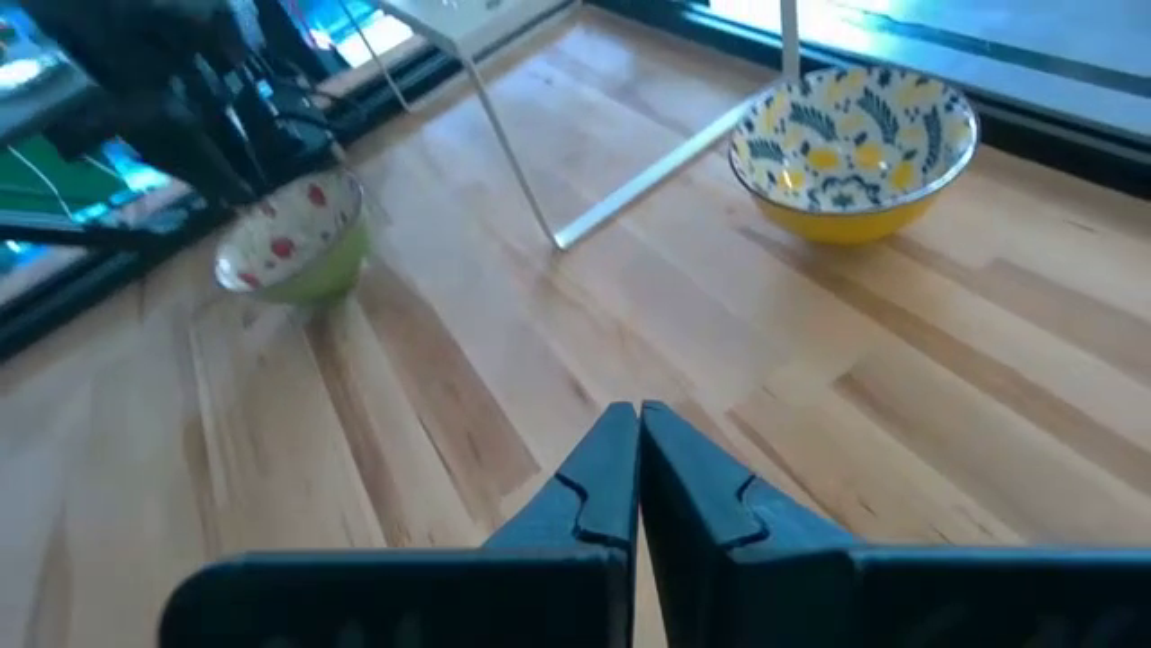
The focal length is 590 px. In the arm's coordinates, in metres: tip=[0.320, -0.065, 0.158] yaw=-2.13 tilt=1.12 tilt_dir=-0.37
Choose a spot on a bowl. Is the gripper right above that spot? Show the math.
Bowl: pixel (853, 137)
Going straight down, the gripper lands at: (764, 639)
Gap right in the image ≈ 0.106 m
Gap up in the image ≈ 0.258 m
Image right, in the arm's axes = (cos(yaw), sin(yaw)) = (cos(-2.13), sin(-2.13)) = (-0.531, -0.848)
Image up, in the arm's axes = (-sin(yaw), cos(yaw)) = (0.848, -0.531)
Move = gap right * image right + gap up * image up = 0.106 * (-0.531, -0.848) + 0.258 * (0.848, -0.531) = (0.162, -0.227) m
New position = tip + move = (0.320, -0.065) + (0.162, -0.227) = (0.482, -0.292) m
Length of the move = sqrt(0.162^2 + (-0.227)^2) = 0.279 m
Lined up (within 0.02 m)? 0.279 >= 0.02, so no
